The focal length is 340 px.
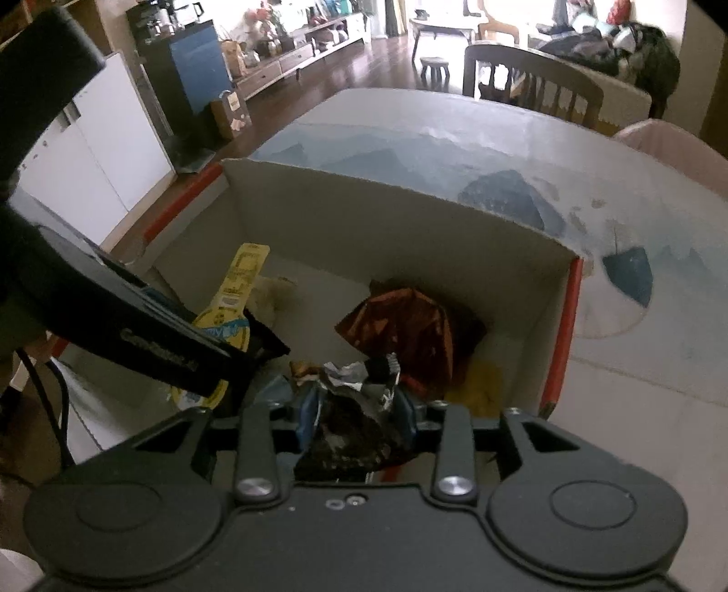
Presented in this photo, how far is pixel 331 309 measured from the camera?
0.274 m

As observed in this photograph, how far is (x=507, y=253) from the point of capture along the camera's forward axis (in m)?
0.184

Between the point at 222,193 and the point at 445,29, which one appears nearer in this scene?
the point at 222,193

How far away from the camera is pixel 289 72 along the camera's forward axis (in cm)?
220.5

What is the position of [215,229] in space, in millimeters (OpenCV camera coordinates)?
(-127, -70, 270)

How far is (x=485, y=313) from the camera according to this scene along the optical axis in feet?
0.749

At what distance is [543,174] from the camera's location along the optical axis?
37.4cm

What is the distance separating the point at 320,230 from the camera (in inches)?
9.96

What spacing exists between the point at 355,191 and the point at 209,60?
84.37 inches

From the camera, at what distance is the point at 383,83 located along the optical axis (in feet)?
7.678

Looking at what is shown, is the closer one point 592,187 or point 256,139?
point 592,187

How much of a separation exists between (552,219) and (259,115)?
2.408 meters

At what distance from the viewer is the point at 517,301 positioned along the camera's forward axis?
8.09 inches

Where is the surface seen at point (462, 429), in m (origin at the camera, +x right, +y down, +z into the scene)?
(0.026, 0.030, 0.080)

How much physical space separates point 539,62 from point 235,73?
202.8cm

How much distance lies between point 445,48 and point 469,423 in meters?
3.557

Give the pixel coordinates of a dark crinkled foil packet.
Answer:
(355, 418)

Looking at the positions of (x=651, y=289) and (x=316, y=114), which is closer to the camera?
(x=651, y=289)
